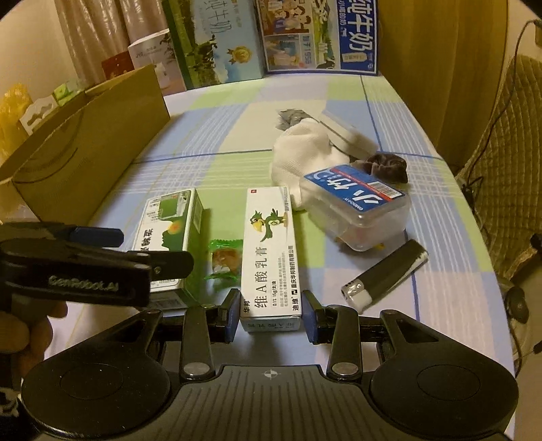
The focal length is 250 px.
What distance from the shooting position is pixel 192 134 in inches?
15.33

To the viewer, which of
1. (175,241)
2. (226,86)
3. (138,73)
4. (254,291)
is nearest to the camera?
(254,291)

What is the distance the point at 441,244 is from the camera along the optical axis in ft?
0.64

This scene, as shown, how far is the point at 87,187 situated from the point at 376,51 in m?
0.64

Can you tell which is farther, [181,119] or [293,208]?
[181,119]

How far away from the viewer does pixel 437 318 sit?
155mm

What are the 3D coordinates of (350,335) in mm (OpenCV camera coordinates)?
(25, 32, 74)

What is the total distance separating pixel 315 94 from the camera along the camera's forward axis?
43.5 cm

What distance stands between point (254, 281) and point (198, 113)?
426mm

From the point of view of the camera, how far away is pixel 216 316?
100 millimetres

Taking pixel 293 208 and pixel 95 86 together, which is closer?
pixel 293 208

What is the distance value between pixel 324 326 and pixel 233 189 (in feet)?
0.70

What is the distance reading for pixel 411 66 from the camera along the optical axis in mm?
519

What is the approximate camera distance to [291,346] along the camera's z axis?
0.16 meters

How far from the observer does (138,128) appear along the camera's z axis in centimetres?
36.7

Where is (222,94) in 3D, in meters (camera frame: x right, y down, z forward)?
(-0.110, -0.315, 0.500)

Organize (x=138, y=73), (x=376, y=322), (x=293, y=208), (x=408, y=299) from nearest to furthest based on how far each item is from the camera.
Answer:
(x=376, y=322)
(x=408, y=299)
(x=293, y=208)
(x=138, y=73)

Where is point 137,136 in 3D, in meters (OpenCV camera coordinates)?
(-0.229, -0.167, 0.368)

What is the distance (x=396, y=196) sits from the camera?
0.553 ft

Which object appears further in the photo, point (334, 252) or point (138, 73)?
point (138, 73)

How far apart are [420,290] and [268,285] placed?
0.12 metres

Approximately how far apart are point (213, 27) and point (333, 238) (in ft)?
1.82

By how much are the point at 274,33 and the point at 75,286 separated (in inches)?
25.02
